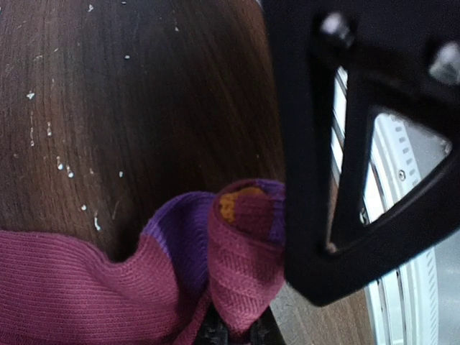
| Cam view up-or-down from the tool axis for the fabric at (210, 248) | up |
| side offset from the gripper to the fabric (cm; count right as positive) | -0.9 |
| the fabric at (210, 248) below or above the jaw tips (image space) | above |
